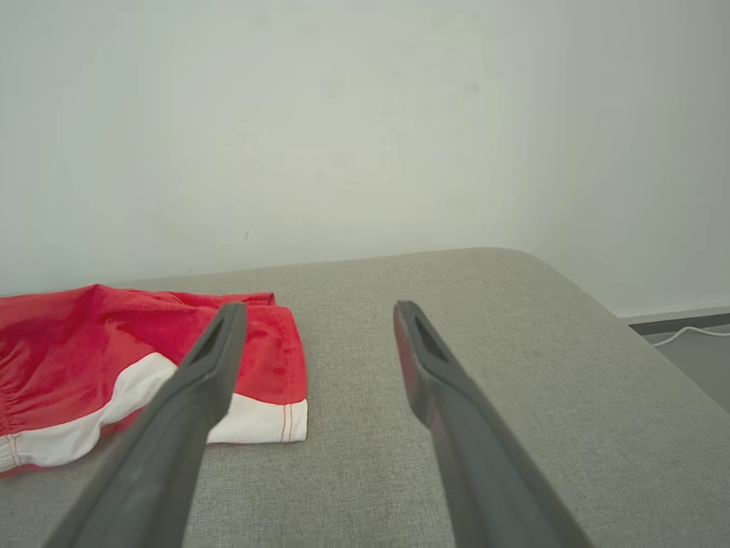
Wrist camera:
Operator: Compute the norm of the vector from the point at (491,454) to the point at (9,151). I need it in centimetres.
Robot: That's roughly 73.5cm.
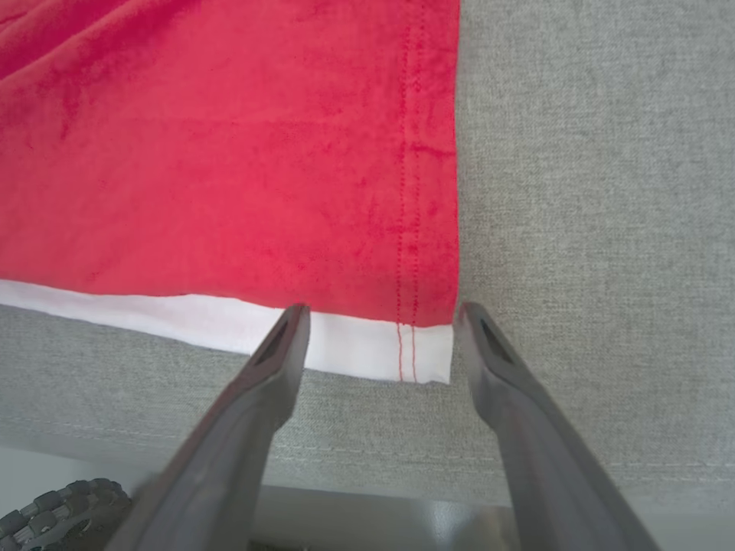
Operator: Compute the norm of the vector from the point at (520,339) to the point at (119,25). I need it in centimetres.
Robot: That's roughly 18.9cm.
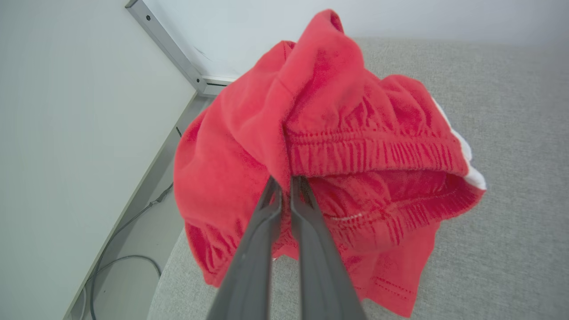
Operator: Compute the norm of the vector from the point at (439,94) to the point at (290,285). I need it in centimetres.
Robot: That's roughly 20.8cm.
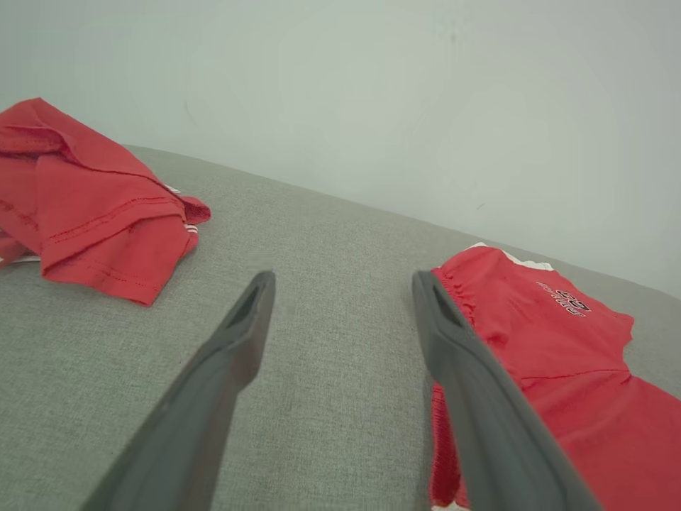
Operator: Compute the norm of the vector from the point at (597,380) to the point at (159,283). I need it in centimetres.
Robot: That's roughly 35.8cm.
